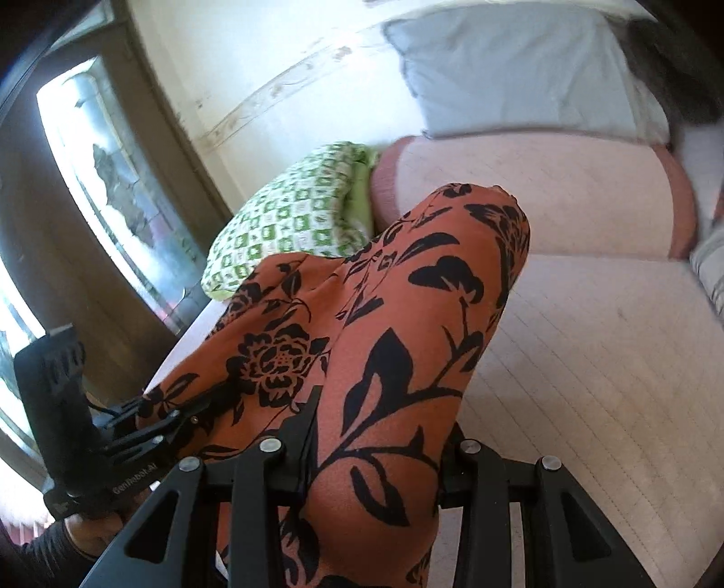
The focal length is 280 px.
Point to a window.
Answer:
(113, 181)

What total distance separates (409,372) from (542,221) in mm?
522

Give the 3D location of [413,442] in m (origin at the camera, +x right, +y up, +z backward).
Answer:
(0.013, -0.035, -0.070)

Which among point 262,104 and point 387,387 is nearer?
point 387,387

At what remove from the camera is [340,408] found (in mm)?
80

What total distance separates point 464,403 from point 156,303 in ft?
3.908

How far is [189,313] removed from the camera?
1058mm

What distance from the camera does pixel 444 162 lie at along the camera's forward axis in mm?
510

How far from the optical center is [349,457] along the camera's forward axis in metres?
0.069

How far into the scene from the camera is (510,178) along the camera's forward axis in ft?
1.443

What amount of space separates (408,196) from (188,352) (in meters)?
0.674

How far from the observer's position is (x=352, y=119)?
73.2cm

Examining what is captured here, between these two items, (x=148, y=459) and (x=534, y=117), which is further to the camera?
(x=534, y=117)

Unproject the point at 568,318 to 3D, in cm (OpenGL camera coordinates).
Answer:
(29.6, -0.4, -33.2)

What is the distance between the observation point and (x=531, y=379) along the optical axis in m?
0.295

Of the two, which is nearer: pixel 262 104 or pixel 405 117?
pixel 405 117

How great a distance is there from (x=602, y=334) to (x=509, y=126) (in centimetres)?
46.6

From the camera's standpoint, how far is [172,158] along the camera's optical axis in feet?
2.790
